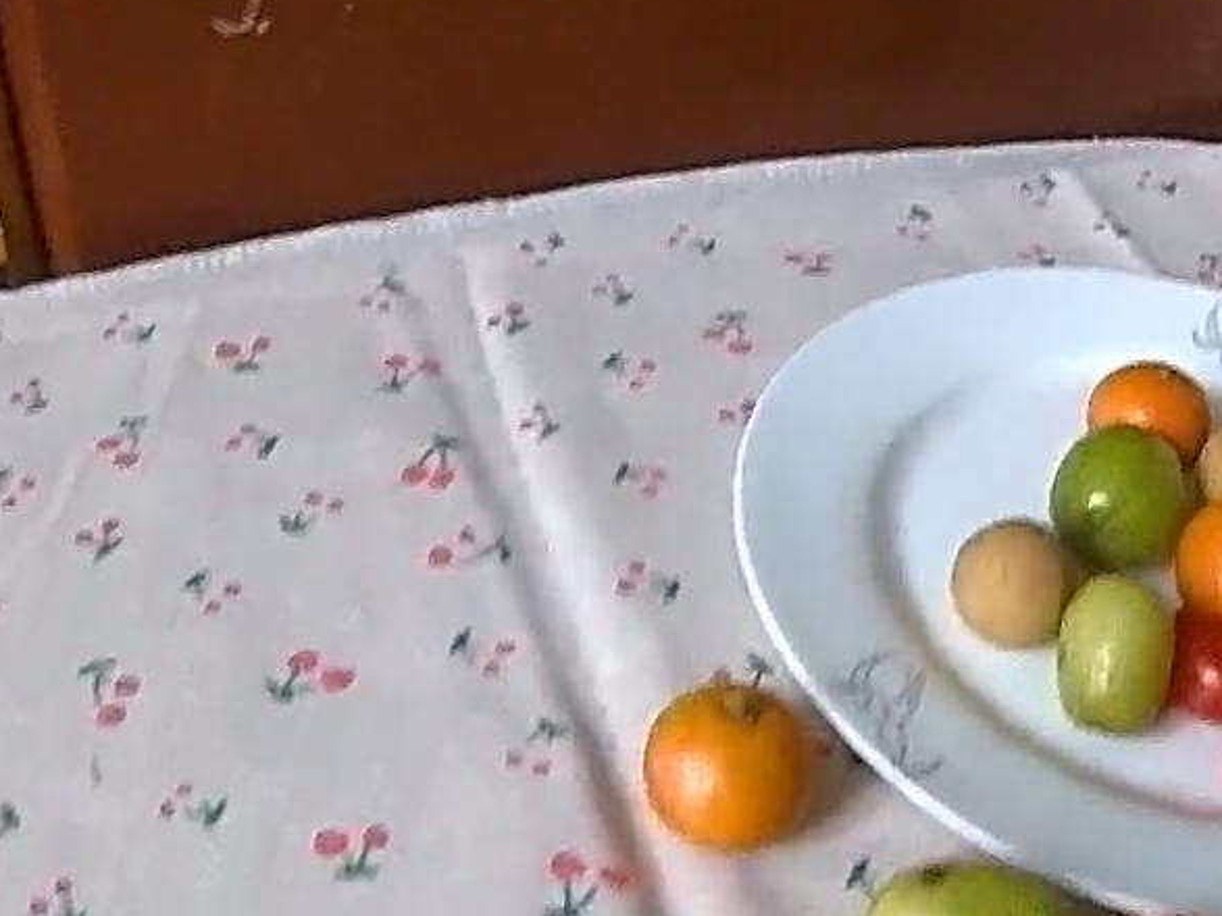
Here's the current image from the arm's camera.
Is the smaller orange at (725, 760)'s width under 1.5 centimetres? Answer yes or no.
no

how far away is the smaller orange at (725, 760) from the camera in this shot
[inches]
10.7 inches

